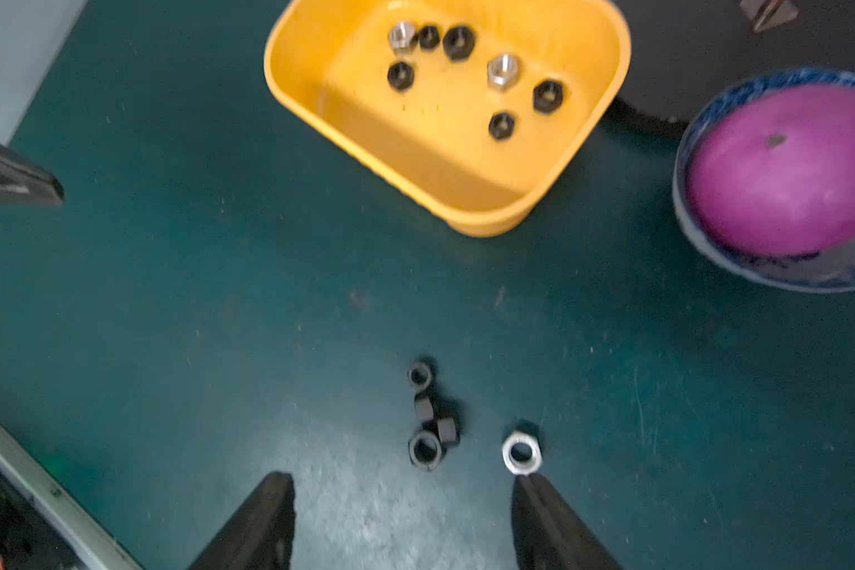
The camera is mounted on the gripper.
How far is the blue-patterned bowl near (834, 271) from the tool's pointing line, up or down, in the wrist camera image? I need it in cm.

Estimate: 0.5 centimetres up.

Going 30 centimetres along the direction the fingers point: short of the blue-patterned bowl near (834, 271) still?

no

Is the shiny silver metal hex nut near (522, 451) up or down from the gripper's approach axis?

It's down in the gripper's frame.

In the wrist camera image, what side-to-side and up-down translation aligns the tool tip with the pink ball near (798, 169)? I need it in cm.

About 19.7 centimetres right and 5.3 centimetres up.

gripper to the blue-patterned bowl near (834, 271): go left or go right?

right

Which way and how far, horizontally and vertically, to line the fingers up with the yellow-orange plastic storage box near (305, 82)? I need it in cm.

It needs 7.8 centimetres left and 8.8 centimetres up.

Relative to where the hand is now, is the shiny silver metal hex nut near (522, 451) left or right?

Easy: right.

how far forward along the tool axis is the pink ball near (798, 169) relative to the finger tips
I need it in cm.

It's 12.6 centimetres.

